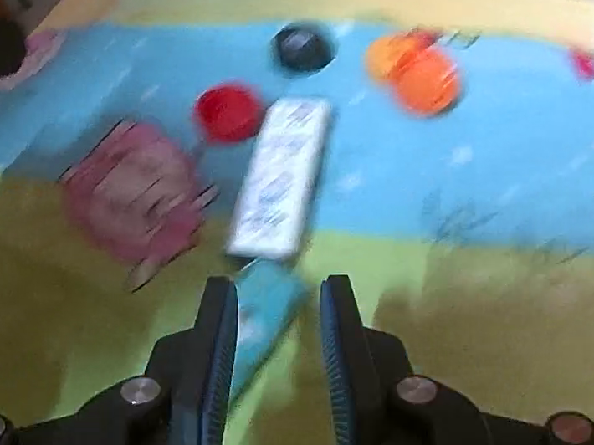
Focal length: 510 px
* **breadth of the white box near column 283, row 178:** 2.9 centimeters.
* **est. distance the teal box near column 267, row 314 to the white box near column 283, row 178:** 5.8 centimeters.
* **farther object (the teal box near column 267, row 314 | the white box near column 283, row 178):** The white box.
